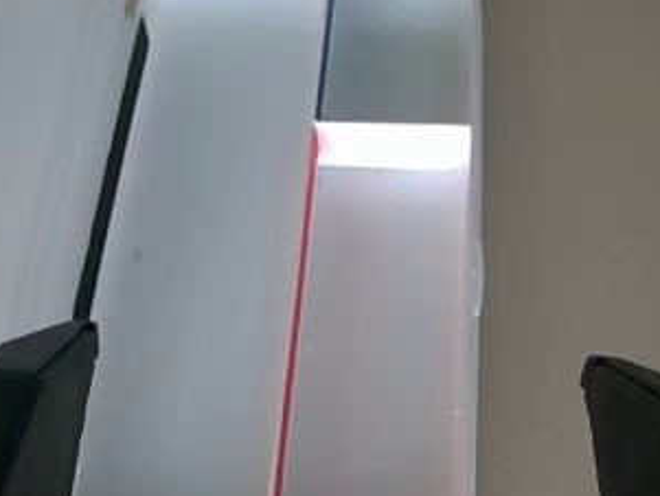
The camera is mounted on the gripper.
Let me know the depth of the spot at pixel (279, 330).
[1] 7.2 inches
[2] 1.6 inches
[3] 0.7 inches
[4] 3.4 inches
1
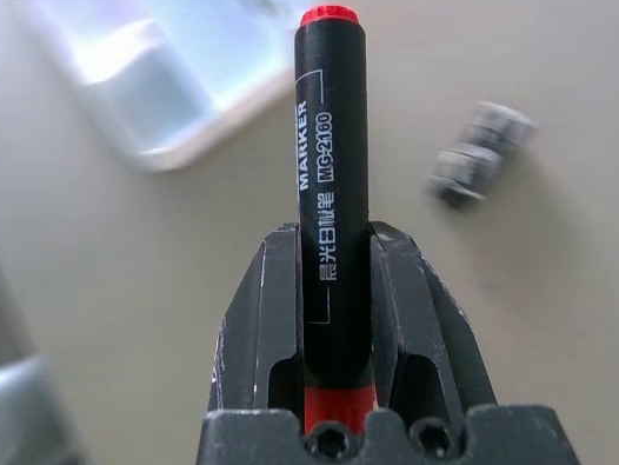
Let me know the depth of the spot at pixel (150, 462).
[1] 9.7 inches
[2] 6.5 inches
2
